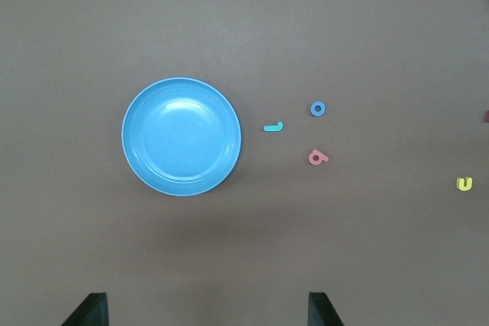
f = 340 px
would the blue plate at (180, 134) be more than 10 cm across Yes.
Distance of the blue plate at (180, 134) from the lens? 58.3 cm.
